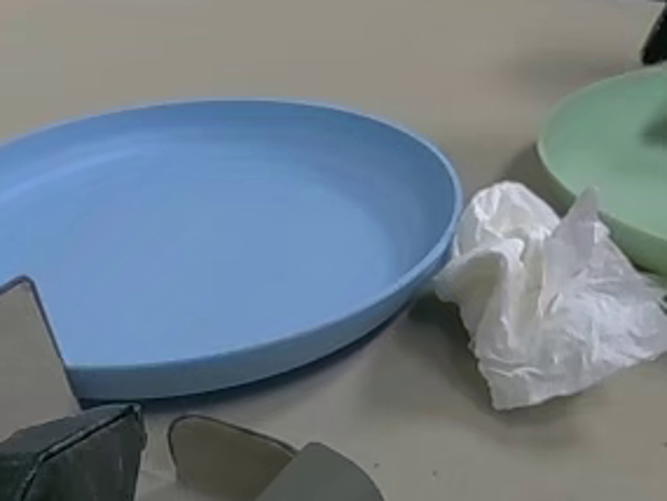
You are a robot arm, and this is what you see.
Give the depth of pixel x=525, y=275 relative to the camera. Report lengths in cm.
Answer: 24.8 cm or so.
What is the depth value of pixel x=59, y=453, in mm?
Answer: Depth: 79 mm.
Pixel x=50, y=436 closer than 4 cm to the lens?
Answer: No.
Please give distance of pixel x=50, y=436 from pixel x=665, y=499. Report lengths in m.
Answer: Estimated: 0.173 m.
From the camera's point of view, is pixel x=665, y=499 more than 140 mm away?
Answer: Yes.
